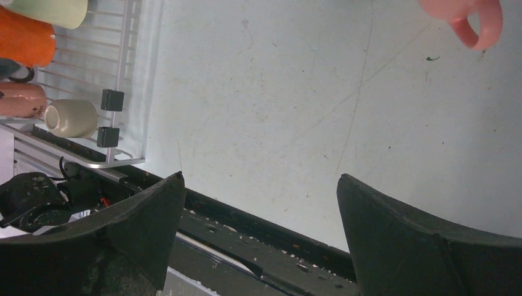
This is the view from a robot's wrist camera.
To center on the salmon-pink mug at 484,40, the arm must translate right.
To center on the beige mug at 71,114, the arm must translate left.
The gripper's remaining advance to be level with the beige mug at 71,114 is 0.22 m.
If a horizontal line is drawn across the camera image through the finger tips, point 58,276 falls below it.
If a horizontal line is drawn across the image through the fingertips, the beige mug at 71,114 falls above it.
